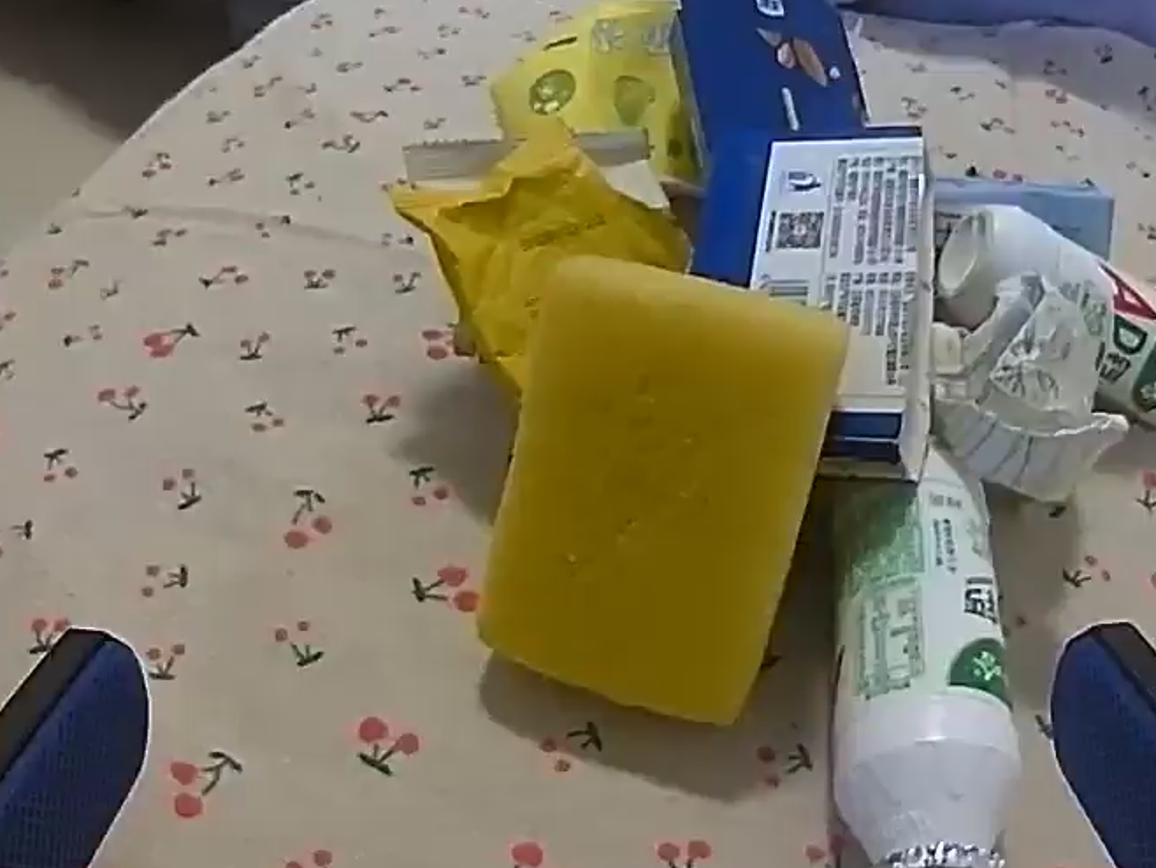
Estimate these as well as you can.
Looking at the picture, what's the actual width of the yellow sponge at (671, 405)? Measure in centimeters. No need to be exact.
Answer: about 6 centimeters
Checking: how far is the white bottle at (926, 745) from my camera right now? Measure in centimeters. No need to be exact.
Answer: about 19 centimeters
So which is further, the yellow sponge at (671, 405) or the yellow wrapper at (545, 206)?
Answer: the yellow wrapper
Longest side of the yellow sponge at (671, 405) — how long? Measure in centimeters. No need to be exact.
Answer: about 9 centimeters
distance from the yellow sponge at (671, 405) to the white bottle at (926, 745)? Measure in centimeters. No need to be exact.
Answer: about 8 centimeters
